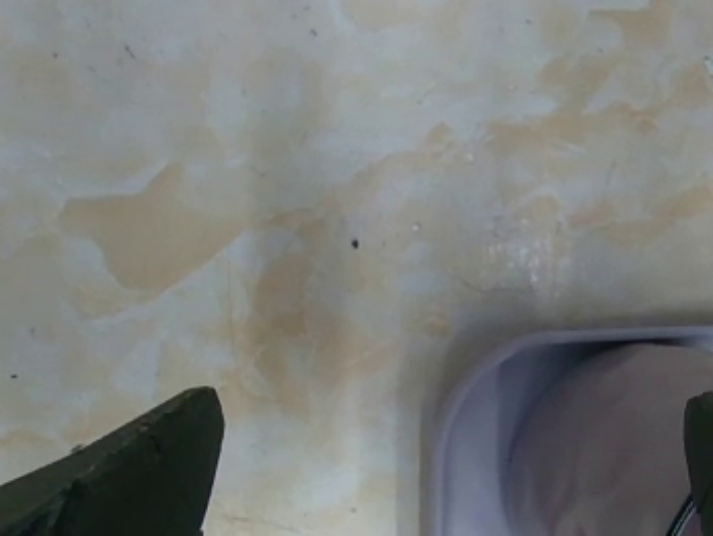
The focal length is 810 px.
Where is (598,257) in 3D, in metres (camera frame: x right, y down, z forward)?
(0.072, -0.003, 0.232)

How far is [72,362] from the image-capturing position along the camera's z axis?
0.687 ft

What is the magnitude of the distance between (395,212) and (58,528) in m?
0.14

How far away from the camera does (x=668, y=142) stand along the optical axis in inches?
9.14

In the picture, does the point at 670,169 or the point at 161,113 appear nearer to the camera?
the point at 161,113

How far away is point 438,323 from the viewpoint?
8.87 inches

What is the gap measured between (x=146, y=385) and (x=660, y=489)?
130 mm

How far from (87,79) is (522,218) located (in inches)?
4.66

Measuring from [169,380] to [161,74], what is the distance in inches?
3.04

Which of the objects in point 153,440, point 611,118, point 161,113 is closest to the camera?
point 153,440

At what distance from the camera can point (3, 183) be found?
0.666ft

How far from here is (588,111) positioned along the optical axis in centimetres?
22.7

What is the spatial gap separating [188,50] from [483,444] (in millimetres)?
132

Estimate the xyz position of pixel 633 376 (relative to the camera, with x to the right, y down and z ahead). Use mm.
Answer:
(71, 28, 197)

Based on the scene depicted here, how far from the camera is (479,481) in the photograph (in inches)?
9.00

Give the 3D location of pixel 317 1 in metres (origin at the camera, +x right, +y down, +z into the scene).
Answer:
(-0.009, -0.068, 0.211)

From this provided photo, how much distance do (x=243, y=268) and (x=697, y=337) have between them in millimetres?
137

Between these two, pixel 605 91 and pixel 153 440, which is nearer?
pixel 153 440

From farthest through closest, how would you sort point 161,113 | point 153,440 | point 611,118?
point 611,118 > point 161,113 > point 153,440

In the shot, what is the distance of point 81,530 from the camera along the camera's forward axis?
0.323ft

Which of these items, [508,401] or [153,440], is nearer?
[153,440]

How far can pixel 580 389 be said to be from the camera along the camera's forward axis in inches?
8.30

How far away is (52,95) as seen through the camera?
0.20 metres
